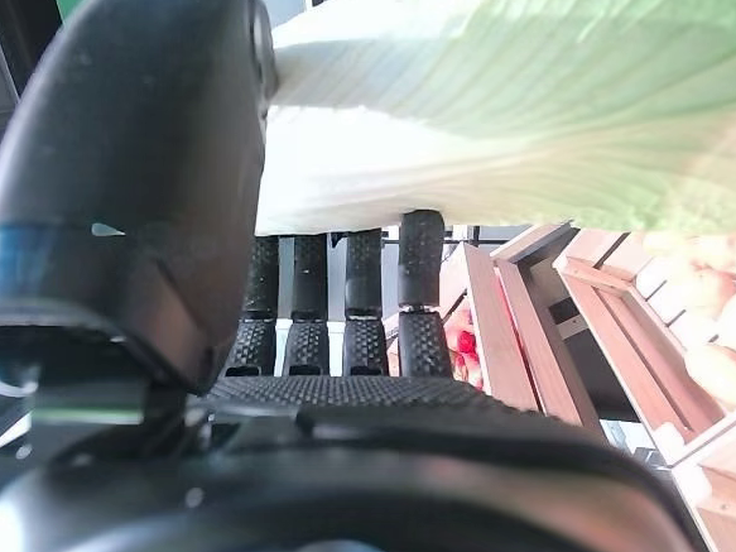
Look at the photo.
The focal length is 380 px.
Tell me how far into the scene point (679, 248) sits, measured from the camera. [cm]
61.6 centimetres
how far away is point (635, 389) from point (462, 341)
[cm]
28.5 centimetres
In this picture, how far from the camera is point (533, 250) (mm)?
790 millimetres
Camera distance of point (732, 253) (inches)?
20.8 inches
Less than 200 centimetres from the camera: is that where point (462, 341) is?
Yes
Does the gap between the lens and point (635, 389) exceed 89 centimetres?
No
